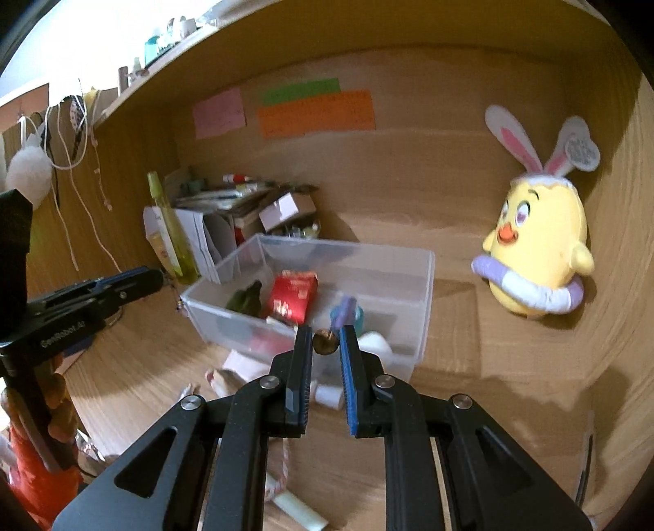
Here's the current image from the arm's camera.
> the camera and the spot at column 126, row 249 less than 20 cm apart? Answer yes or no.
no
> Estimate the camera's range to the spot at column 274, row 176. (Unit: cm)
Somewhere near 45 cm.
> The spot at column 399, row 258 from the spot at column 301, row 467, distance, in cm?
Just about 25 cm.
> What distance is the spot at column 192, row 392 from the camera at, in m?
About 0.23 m from the camera.
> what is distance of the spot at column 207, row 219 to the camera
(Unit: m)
0.35 m from the camera.
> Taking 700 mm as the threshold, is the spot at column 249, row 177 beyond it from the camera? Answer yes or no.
no
